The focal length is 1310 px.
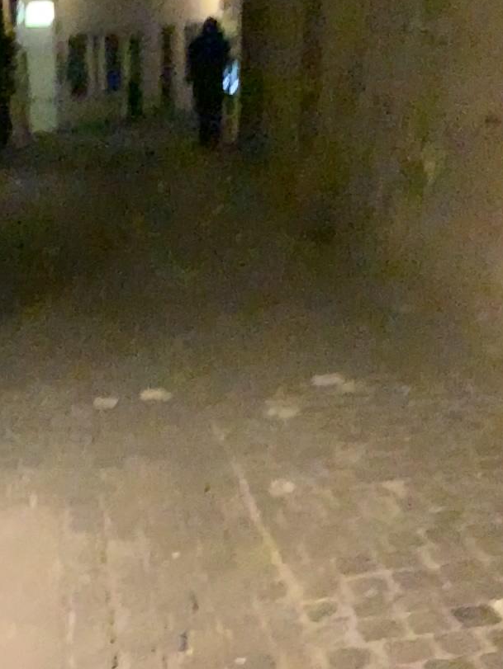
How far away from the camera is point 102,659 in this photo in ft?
8.71

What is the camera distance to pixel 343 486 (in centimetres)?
363

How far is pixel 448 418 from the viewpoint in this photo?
13.6ft

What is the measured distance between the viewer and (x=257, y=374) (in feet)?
15.2

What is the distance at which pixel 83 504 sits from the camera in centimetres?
349
